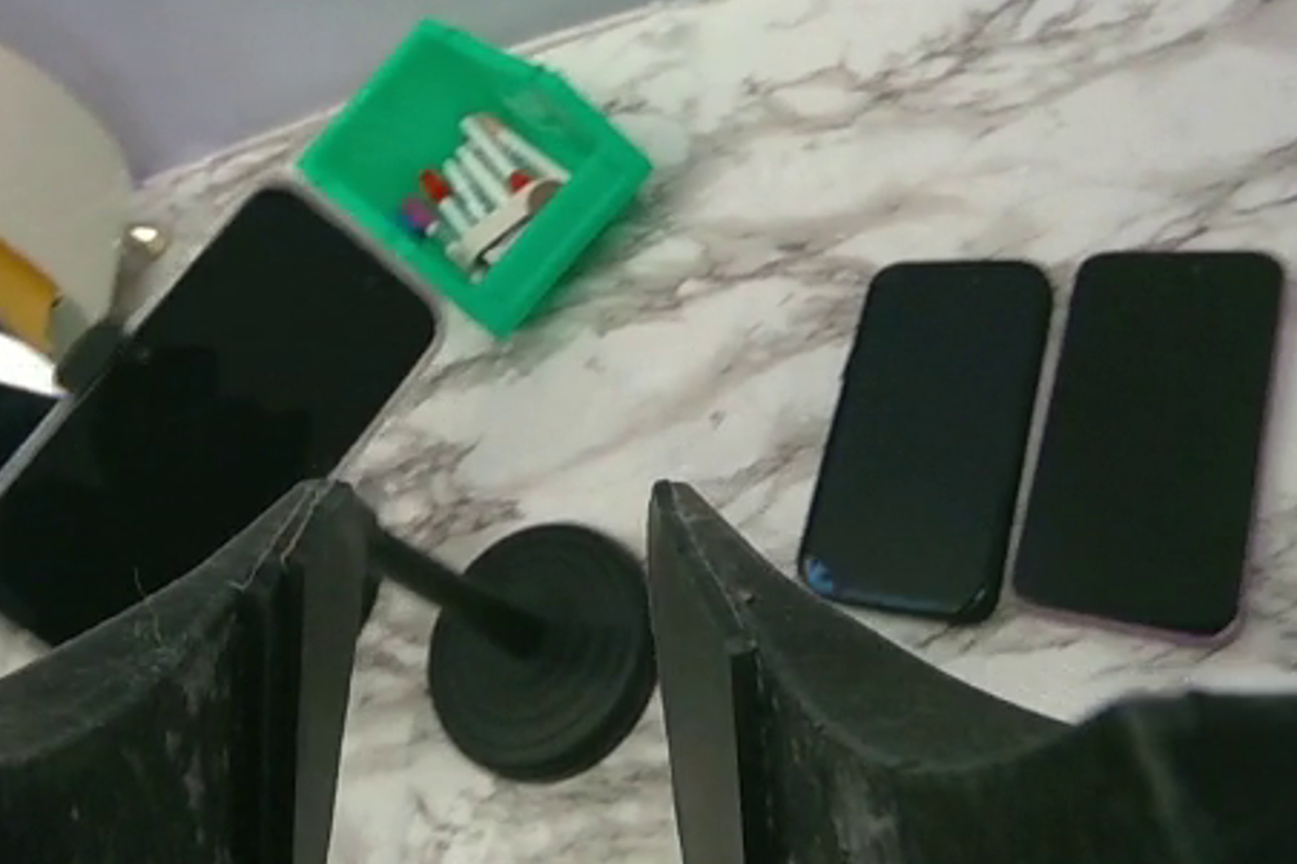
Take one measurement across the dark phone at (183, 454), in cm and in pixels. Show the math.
Physical size ≈ 14.1 cm
Endpoints: (28, 628), (365, 251)
Size in the image = √((365 - 28)² + (628 - 251)²) = 506 px
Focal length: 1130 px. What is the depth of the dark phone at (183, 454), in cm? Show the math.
Depth = focal length × physical size / size in the image = 1130 × 14.1 / 506 = 31.5 cm
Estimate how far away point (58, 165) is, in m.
0.740
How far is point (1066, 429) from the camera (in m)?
0.407
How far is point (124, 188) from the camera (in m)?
0.821
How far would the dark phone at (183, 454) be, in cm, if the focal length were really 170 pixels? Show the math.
Depth = focal length × physical size / size in the image = 170 × 14.1 / 506 = 4.7 cm
